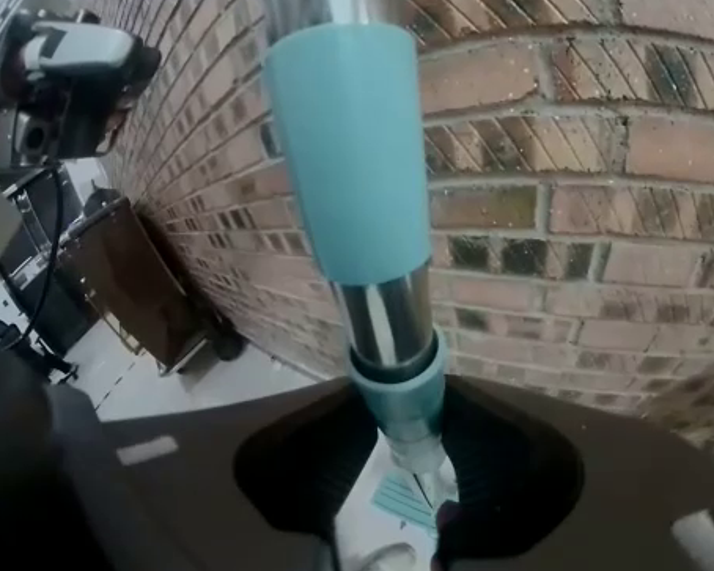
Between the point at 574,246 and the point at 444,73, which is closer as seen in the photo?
the point at 444,73

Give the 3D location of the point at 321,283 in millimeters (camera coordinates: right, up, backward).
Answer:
(-72, 3, -495)

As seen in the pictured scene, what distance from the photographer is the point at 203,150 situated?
1.447 ft

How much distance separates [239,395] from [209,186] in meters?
1.187

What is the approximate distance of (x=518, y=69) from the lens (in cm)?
11.3

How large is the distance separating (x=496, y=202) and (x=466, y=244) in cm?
6.4

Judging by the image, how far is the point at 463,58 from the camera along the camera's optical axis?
0.131m

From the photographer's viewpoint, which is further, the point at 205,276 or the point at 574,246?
the point at 205,276

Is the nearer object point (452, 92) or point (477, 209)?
point (452, 92)

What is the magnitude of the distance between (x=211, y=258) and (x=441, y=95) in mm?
943

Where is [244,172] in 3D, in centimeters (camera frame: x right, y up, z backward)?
(-21.1, 19.8, -40.1)

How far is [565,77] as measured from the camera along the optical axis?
3.71 inches

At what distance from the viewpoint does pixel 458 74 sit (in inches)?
5.59

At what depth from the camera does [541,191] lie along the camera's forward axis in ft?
0.537

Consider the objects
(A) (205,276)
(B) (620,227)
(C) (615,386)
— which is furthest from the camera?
(A) (205,276)

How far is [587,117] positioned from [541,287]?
189 millimetres

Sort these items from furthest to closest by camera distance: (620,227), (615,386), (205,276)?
1. (205,276)
2. (615,386)
3. (620,227)

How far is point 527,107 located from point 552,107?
0.021 meters

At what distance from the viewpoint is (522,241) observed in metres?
0.207

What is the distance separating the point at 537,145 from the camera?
0.466 ft

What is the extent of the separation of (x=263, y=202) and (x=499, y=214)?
0.396 metres

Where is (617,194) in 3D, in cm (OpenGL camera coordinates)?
(22.1, 7.6, -11.9)

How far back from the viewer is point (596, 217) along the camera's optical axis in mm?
143
